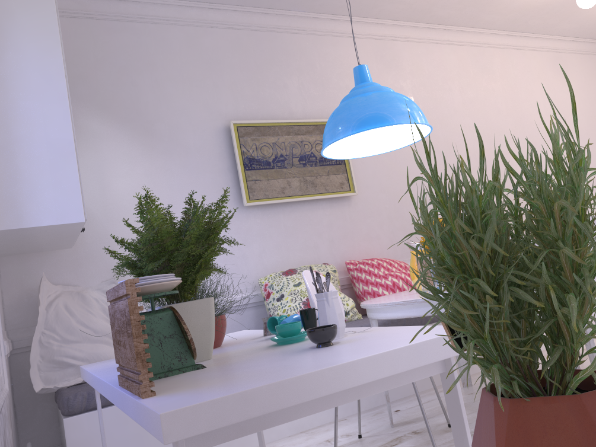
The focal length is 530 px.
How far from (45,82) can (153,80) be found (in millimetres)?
1292

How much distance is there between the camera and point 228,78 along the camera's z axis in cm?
391

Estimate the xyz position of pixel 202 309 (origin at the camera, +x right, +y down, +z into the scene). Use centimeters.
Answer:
(-27, 25, 150)

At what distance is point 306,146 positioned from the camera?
4030 millimetres

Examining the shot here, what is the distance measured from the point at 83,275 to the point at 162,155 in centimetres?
95

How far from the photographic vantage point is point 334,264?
4017 mm

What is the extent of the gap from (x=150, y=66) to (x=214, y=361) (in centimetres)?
277

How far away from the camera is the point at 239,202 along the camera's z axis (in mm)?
3761

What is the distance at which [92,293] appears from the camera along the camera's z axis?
3166 millimetres

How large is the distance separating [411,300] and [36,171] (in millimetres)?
1748

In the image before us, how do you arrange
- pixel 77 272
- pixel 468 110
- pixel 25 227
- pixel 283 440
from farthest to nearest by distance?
pixel 468 110 → pixel 77 272 → pixel 283 440 → pixel 25 227

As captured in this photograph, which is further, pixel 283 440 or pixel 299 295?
pixel 299 295

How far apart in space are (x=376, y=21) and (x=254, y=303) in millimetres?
2695

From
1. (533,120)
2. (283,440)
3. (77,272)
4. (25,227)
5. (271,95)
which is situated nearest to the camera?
(25,227)

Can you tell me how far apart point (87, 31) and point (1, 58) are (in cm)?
128

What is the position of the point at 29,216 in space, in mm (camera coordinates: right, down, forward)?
(-1163, -32, 2273)

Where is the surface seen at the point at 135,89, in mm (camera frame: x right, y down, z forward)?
(-1105, -913, 3571)

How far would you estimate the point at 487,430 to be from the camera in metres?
0.41

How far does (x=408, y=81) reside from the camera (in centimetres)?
472

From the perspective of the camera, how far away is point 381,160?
14.5 ft

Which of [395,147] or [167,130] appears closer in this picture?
[395,147]

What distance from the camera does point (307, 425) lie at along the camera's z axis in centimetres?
288

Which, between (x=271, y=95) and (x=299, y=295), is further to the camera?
(x=271, y=95)
